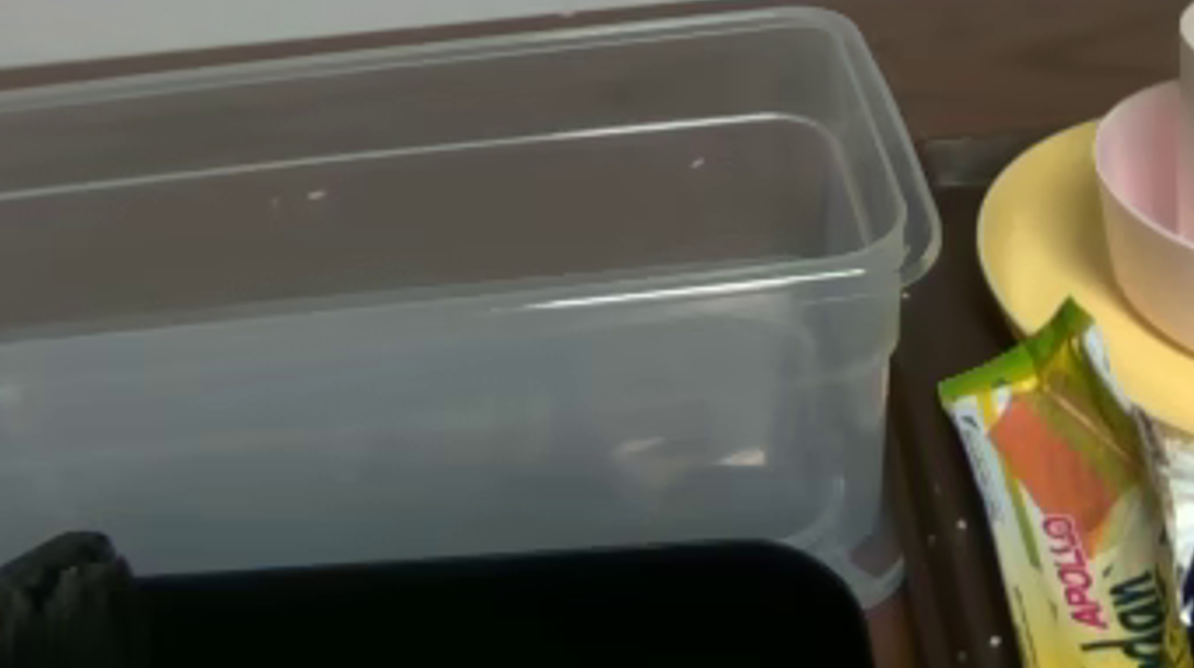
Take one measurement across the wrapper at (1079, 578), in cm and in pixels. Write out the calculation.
Actual size ≈ 3.9 cm
Edge pixels: (1007, 598), (1173, 554)
Apparent size = √((1173 - 1007)² + (598 - 554)²) = 172 px
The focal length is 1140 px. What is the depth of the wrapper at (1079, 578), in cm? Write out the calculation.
Depth = focal length × actual size / apparent size = 1140 × 3.9 / 172 = 25.8 cm
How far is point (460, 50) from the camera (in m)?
0.337
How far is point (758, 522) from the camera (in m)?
0.267
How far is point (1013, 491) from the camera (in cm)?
28.7
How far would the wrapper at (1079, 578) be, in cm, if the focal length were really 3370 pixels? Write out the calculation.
Depth = focal length × actual size / apparent size = 3370 × 3.9 / 172 = 76.4 cm
